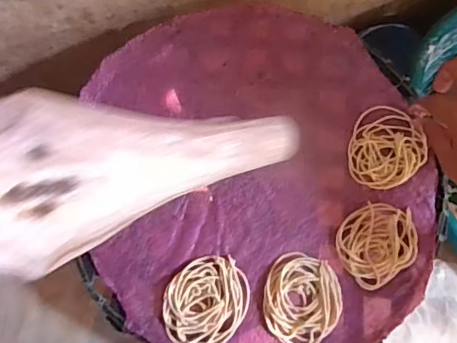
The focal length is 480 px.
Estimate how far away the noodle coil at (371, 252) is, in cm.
43.4
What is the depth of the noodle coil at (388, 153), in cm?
46.6
